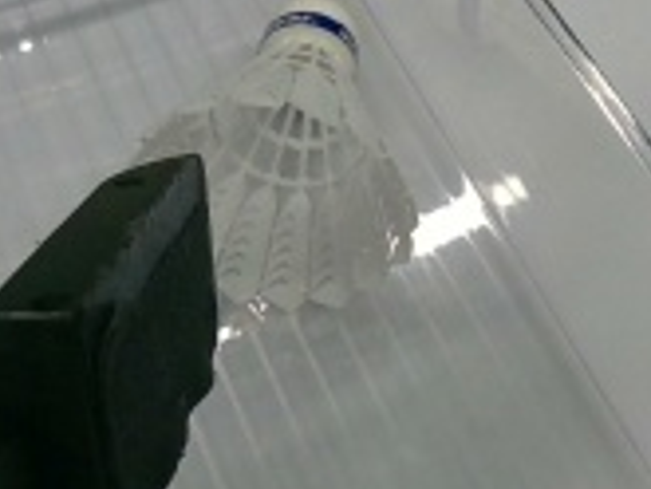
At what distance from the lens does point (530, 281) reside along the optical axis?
0.22 m

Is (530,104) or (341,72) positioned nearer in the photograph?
(341,72)

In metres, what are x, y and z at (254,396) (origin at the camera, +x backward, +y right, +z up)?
(-0.208, -0.016, -0.036)

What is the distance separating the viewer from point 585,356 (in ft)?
0.69

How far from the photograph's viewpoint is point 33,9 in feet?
0.86

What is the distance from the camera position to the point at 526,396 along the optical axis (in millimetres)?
207

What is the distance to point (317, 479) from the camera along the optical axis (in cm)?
19.9

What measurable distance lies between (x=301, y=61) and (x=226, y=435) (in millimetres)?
92

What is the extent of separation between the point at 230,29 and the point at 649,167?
0.13 m

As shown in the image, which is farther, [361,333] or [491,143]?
[491,143]

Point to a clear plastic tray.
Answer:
(566, 72)

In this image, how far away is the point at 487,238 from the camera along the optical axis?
0.23 m

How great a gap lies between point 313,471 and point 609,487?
70mm

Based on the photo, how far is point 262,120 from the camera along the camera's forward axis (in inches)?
8.46

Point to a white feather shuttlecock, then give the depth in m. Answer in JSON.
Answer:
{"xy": [293, 171], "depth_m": 0.221}

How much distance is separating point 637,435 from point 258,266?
103 mm

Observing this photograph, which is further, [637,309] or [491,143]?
[491,143]

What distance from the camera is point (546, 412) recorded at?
0.673ft

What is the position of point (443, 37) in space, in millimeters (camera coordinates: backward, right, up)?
(-258, 36, 63)
